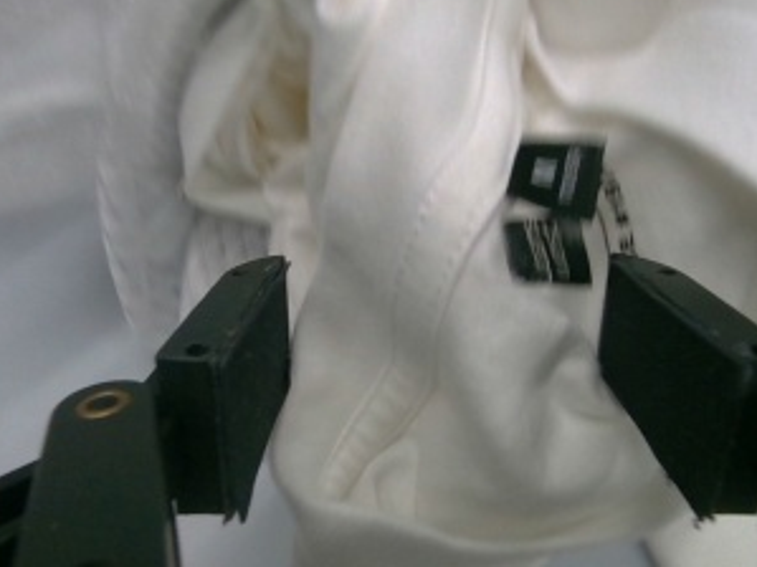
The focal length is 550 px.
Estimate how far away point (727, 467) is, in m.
0.066
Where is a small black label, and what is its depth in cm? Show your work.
Pixel: (555, 173)
Opposite edges: (550, 208), (560, 142)
Span in pixels = √((560 - 550)² + (208 - 142)²) = 67 px
Physical span ≈ 1.2 cm
Depth = focal length × physical span / span in pixels = 550 × 1.2 / 67 = 9.9 cm
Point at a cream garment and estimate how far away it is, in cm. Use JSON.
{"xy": [386, 107], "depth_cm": 8.7}
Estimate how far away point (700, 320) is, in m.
0.072
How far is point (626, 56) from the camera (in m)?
0.102
